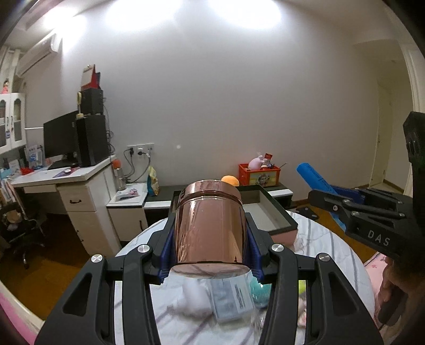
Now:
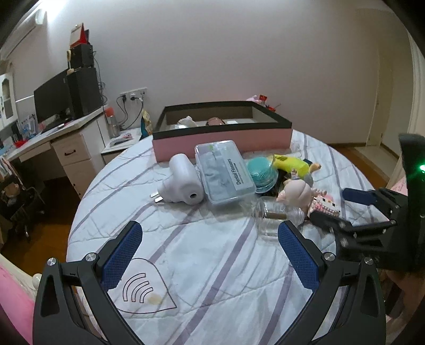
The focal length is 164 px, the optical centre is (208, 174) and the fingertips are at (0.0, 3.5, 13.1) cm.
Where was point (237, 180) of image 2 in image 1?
[240, 303]
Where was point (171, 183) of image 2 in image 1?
[185, 305]
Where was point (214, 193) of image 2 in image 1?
[221, 311]
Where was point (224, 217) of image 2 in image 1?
[228, 328]
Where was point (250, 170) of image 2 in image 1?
[253, 289]
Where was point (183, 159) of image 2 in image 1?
[195, 284]
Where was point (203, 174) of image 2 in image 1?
[212, 295]
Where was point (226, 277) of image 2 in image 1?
out of view
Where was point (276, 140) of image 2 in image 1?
[282, 241]
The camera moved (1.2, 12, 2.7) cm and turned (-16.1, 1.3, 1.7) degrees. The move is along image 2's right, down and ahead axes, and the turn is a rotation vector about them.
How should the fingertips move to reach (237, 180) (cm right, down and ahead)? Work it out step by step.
Same point in image 1: (240, 303)
Lens distortion: too large to triangulate
Depth by eye ≈ 19.1 cm
Right of the camera = (x - centre x) * depth / focal length = (237 - 208) * 19.1 / 164 = 3.4 cm
Down from the camera = (y - centre y) * depth / focal length = (180 - 174) * 19.1 / 164 = 0.7 cm
From the fingertips = (right, down, depth) - fingertips = (3.4, 0.7, 19.1) - (0.0, 3.5, 13.1) = (3.4, -2.8, 6.0) cm
If I closed now, would that point be between the fingertips? no
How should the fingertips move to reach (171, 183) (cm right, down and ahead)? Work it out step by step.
Same point in image 1: (185, 305)
Lens distortion: too large to triangulate
Depth by eye ≈ 19.0 cm
Right of the camera = (x - centre x) * depth / focal length = (171 - 208) * 19.0 / 164 = -4.3 cm
Down from the camera = (y - centre y) * depth / focal length = (183 - 174) * 19.0 / 164 = 1.0 cm
From the fingertips = (right, down, depth) - fingertips = (-4.3, 1.0, 19.0) - (0.0, 3.5, 13.1) = (-4.3, -2.5, 5.9) cm
If I closed now, would that point be between the fingertips? no
